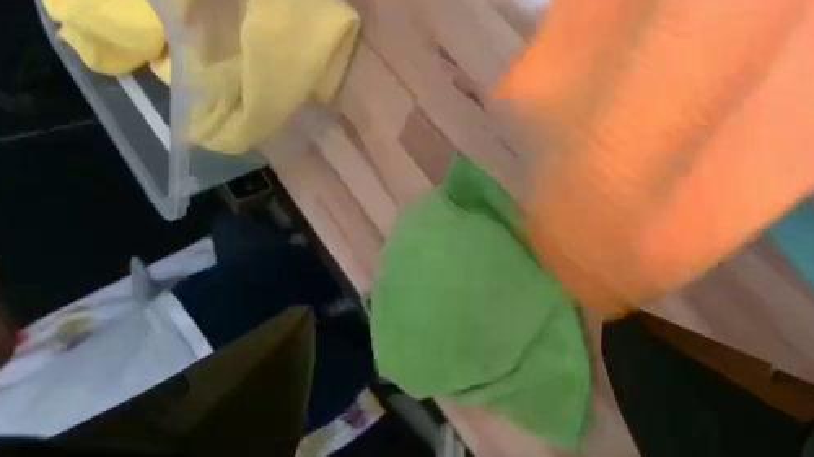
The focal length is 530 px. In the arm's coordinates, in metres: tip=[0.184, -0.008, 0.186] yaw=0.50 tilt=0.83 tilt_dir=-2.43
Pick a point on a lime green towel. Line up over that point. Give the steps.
Lime green towel: at (476, 319)
Where the gripper would land: (783, 123)
Error right in the image ≈ -0.142 m
Error up in the image ≈ -0.177 m
Image right, in the arm's axes = (cos(yaw), sin(yaw)) = (cos(0.50), sin(0.50)) = (0.878, 0.479)
Image up, in the arm's axes = (-sin(yaw), cos(yaw)) = (-0.479, 0.878)
Move = error right × image right + error up × image up = -0.142 × (0.878, 0.479) + (-0.177) × (-0.479, 0.878) = (-0.040, -0.223) m
New position = tip + move = (0.184, -0.008) + (-0.040, -0.223) = (0.144, -0.231) m
Distance to move = √((-0.040)² + (-0.223)²) = 0.227 m
Lined up before moving (within 0.02 m)? 0.227 ≥ 0.02, so no
